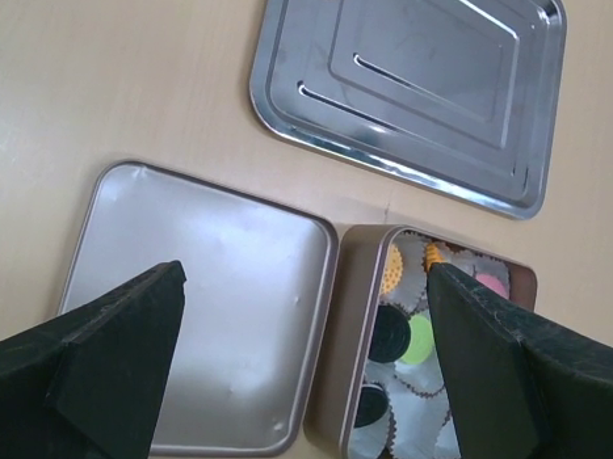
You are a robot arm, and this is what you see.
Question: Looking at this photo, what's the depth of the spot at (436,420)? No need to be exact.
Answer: approx. 0.44 m

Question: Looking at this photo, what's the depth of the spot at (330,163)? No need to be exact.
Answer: approx. 0.41 m

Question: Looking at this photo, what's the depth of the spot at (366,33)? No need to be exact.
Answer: approx. 0.43 m

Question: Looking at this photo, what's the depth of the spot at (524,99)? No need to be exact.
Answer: approx. 0.53 m

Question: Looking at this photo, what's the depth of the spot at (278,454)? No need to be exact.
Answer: approx. 0.39 m

